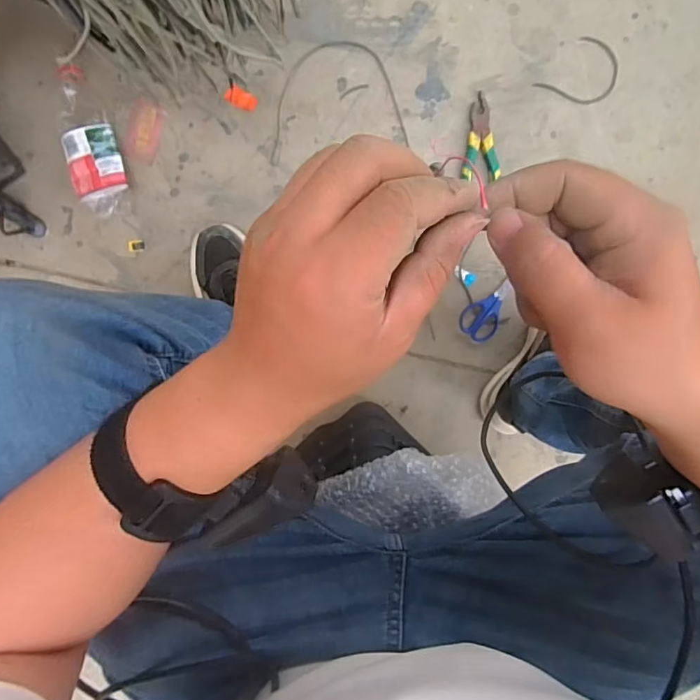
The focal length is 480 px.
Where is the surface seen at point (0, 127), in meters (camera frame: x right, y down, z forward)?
(-0.510, -0.327, 0.726)

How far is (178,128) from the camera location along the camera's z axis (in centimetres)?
72.5

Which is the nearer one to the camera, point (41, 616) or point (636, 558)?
point (41, 616)

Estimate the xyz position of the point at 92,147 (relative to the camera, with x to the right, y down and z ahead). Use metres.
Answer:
(-0.361, -0.287, 0.693)

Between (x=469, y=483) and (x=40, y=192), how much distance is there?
73.8 centimetres

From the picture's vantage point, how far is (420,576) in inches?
14.74

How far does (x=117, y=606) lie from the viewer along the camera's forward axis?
0.271 m

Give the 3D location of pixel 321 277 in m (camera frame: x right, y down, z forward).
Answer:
(-0.009, -0.024, 0.161)

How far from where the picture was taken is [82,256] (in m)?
0.757

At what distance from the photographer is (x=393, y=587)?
1.201 feet

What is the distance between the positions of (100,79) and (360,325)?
29.53 inches

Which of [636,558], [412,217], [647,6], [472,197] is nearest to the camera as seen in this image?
[412,217]

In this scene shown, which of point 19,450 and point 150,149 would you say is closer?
point 19,450

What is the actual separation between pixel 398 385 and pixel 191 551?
1.626 ft

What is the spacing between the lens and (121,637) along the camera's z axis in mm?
326

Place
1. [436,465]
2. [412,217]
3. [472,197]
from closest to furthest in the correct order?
1. [412,217]
2. [472,197]
3. [436,465]

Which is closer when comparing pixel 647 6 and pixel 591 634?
pixel 591 634

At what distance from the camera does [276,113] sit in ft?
2.374

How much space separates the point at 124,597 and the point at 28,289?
0.193m

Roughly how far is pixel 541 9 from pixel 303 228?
0.769 meters

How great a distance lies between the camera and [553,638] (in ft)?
1.103

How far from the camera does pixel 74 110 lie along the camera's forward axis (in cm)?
70.3

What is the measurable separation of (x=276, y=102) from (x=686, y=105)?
0.649 meters
